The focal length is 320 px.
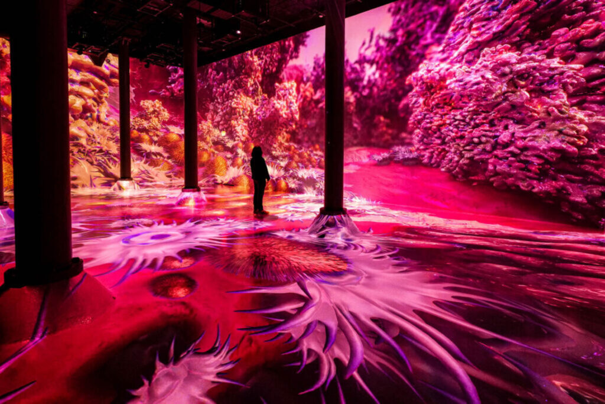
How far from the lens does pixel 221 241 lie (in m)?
3.98

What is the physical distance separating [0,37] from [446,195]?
11852 millimetres

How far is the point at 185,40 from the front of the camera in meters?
7.04

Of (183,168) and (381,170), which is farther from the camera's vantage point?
(183,168)

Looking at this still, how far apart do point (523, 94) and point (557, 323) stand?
14.8 ft

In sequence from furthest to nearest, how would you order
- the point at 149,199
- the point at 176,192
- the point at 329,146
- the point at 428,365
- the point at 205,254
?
the point at 176,192 > the point at 149,199 > the point at 329,146 > the point at 205,254 > the point at 428,365

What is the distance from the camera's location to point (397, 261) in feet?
10.5

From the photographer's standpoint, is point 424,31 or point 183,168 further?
point 183,168

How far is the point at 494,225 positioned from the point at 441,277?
9.31 feet

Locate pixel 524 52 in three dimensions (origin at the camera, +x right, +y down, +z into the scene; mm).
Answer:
(3573, -2408, 5207)

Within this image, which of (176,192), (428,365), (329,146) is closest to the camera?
(428,365)

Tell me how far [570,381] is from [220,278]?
2.29 meters

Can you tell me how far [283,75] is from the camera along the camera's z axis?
8.95 meters

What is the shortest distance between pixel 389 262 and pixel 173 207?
4.97 m

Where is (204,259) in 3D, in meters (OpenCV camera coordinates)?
(-0.99, 0.58, 3.26)

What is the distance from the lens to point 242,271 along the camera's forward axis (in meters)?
2.91

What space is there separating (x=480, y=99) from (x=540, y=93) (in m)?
0.87

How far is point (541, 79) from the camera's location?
5051 mm

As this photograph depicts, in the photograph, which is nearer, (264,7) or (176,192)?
(264,7)

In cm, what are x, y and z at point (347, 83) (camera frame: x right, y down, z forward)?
(102, -271, 741)

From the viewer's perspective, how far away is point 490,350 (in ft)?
5.57

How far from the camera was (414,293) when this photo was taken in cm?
241

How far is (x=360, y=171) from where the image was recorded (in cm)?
735
